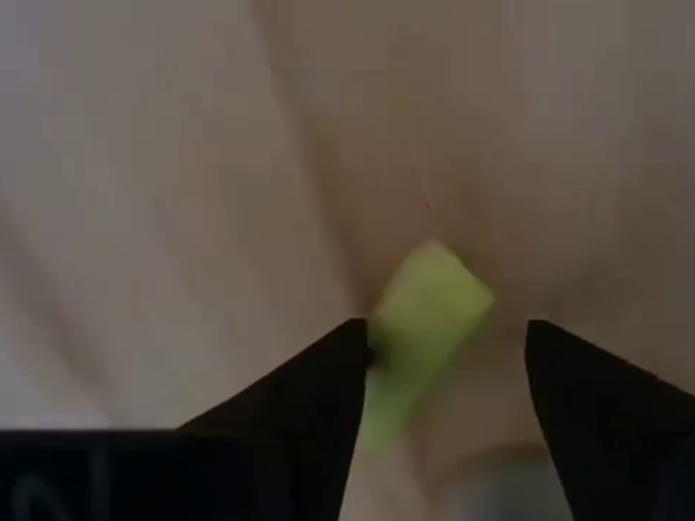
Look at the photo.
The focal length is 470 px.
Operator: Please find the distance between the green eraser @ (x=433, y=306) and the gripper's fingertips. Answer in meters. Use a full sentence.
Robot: Measured from the fingertips, the green eraser @ (x=433, y=306) is 0.011 meters away.
